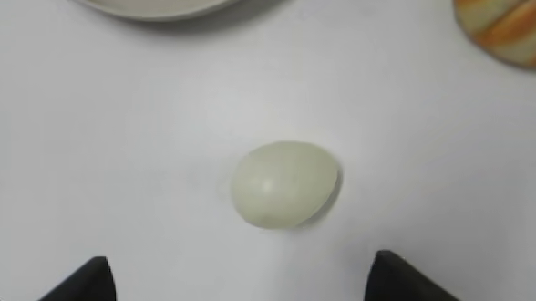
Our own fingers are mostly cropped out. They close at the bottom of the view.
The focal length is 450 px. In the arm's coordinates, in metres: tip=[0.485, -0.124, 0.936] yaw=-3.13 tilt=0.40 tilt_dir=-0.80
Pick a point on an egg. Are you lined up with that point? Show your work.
Egg: at (283, 184)
Going straight down, the gripper lands at: (300, 216)
Error right in the image ≈ -0.010 m
Error up in the image ≈ 0.016 m
Image right, in the arm's axes = (cos(yaw), sin(yaw)) = (cos(-3.13), sin(-3.13)) = (-1.000, -0.012)
Image up, in the arm's axes = (-sin(yaw), cos(yaw)) = (0.012, -1.000)
Move = error right · image right + error up · image up = -0.010 · (-1.000, -0.012) + 0.016 · (0.012, -1.000) = (0.010, -0.016) m
Target = tip + move = (0.485, -0.124) + (0.010, -0.016) = (0.495, -0.140) m
Length of the move = √(0.010² + (-0.016)²) = 0.019 m
Lined up (within 0.02 m)? 0.019 < 0.02, so yes
